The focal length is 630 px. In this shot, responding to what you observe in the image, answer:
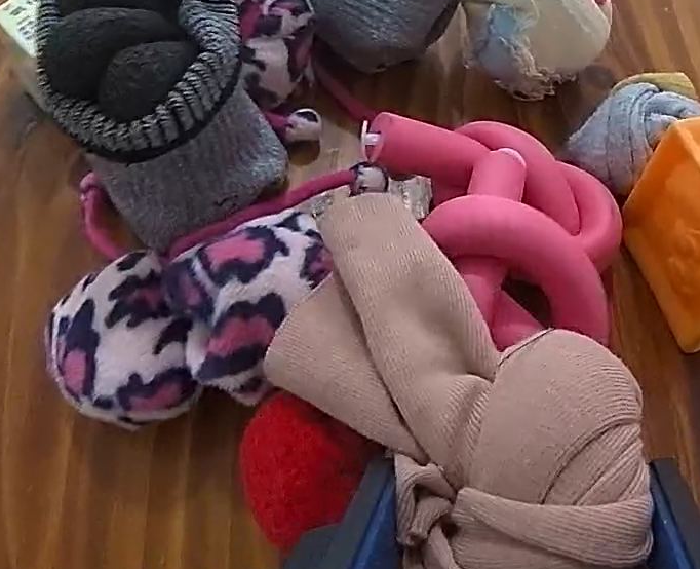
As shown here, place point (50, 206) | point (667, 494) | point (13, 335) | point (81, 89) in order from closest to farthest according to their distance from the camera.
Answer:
1. point (667, 494)
2. point (81, 89)
3. point (13, 335)
4. point (50, 206)

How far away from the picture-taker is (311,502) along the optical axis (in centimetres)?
12.9

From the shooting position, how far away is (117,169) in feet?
0.560

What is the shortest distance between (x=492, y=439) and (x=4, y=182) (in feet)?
0.687

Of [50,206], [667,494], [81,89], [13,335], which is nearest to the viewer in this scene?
[667,494]

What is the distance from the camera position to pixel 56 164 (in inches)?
8.70

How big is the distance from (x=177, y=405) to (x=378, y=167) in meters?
0.085

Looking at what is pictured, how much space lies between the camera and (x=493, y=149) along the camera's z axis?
7.35 inches

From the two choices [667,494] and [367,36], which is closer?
[667,494]

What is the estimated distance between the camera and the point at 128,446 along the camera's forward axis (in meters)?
0.171

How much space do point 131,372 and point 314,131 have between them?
0.106 m

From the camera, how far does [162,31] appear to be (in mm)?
133

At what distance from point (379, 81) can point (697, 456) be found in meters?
0.175

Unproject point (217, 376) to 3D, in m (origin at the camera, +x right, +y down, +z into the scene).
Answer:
(-0.031, 0.021, 0.144)

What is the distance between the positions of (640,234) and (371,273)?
107 mm

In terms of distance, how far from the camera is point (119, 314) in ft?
0.483

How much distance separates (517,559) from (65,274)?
0.553 feet

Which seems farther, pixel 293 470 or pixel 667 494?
pixel 293 470

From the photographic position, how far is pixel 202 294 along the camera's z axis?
0.141 metres

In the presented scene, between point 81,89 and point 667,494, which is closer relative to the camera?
point 667,494

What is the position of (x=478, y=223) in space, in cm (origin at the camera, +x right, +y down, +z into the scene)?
(3.2, -1.5, 15.4)

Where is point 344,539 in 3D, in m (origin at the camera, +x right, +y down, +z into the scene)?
(-0.002, 0.039, 0.091)

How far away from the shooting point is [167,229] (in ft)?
0.606
